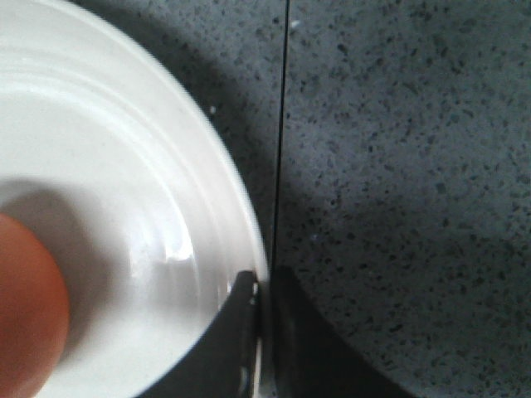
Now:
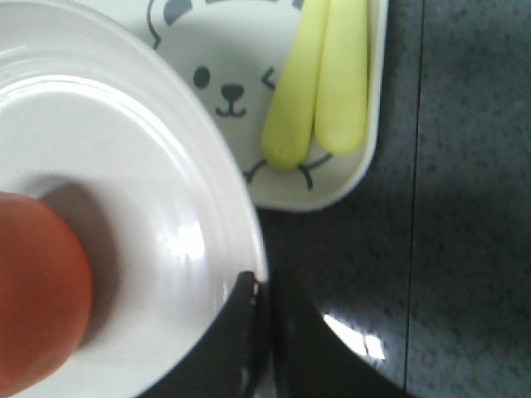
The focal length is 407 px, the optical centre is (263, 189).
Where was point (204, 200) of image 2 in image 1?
moved
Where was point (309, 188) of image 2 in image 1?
out of view
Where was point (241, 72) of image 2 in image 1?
out of view
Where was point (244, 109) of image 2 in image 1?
out of view
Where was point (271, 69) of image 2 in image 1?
out of view
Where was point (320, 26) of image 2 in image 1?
out of view
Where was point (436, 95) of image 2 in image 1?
out of view
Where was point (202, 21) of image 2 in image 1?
out of view
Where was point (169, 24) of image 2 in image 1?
out of view
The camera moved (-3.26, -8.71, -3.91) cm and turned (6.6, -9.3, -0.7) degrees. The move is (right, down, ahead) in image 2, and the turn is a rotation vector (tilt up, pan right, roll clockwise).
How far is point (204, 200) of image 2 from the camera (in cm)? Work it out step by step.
Same point in image 1: it moved, so can't triangulate
Depth ≈ 13.5 cm
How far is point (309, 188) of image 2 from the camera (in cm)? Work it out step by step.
Same point in image 1: out of view, so can't triangulate
Depth ≈ 18.5 cm
